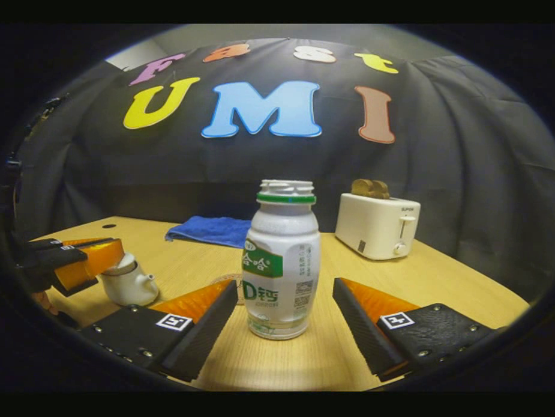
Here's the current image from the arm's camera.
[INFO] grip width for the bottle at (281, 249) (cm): 6
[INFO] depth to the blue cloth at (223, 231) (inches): 19
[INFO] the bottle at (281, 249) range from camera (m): 0.13
